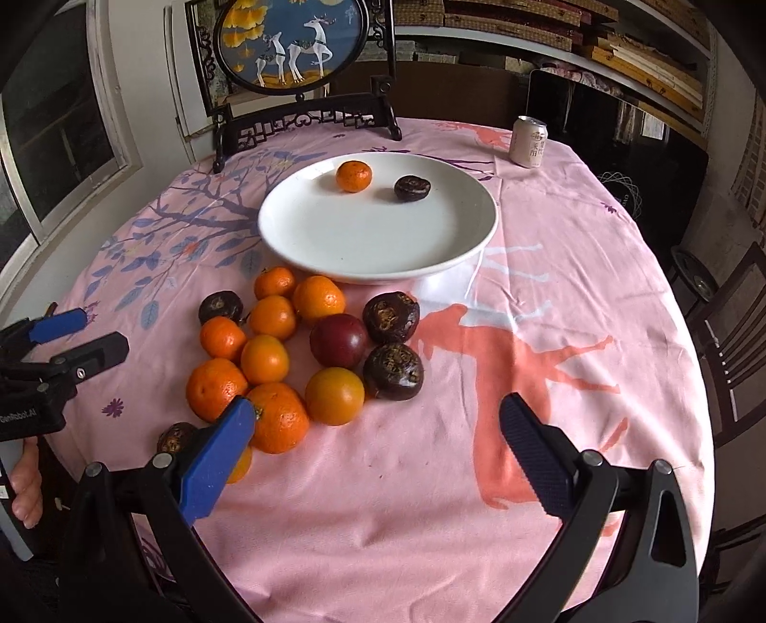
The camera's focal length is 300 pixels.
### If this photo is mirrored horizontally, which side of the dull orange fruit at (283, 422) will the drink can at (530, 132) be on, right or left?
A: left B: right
A

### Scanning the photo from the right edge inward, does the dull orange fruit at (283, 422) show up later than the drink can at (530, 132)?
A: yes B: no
A

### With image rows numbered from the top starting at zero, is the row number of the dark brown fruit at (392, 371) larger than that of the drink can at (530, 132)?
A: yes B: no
A

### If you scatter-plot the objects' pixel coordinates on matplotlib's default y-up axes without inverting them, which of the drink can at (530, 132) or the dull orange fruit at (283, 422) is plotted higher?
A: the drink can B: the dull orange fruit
B

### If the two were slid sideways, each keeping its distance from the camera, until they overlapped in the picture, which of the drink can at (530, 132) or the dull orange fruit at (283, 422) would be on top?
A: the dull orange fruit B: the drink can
A

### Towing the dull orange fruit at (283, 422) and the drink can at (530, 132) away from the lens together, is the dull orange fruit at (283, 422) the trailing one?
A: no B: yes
B

